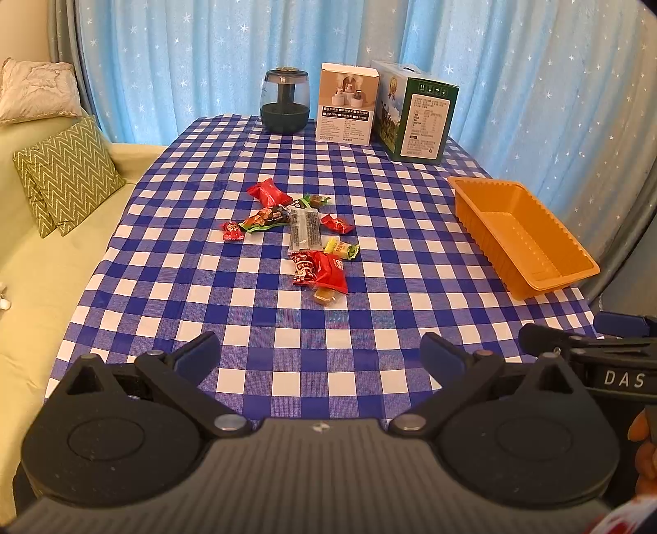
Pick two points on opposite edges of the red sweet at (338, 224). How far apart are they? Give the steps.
Real size ≈ 4.9 cm
Endpoints: (322, 217), (351, 230)
Size in the image = sqrt((351 - 322)^2 + (230 - 217)^2) = 32 px
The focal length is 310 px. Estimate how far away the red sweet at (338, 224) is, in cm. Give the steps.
Distance = focal length * real size / size in the image = 310 * 4.9 / 32 = 47.5 cm
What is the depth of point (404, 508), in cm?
3.7
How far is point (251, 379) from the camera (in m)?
0.29
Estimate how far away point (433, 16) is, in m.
0.66
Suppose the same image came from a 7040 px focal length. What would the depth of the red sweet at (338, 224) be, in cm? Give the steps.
Distance = focal length * real size / size in the image = 7040 * 4.9 / 32 = 1078.0 cm
